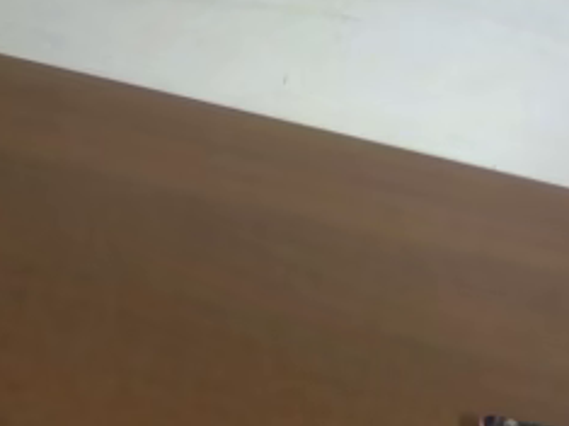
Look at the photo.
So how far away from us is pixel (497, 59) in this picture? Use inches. 25.2 inches
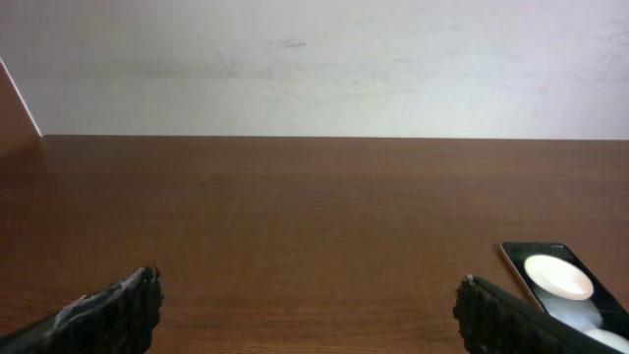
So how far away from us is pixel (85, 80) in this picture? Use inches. 22.5 inches
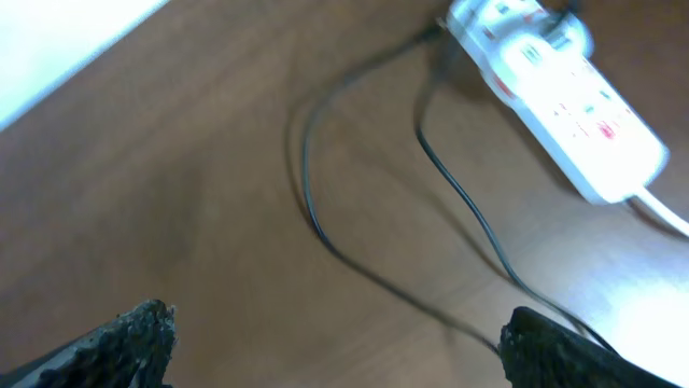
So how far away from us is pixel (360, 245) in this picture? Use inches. 12.5 inches
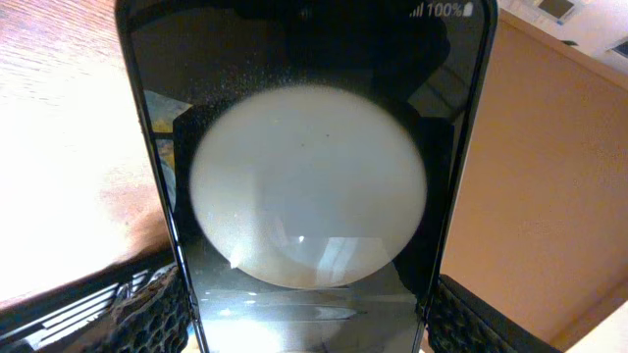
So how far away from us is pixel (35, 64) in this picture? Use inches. 7.1 inches
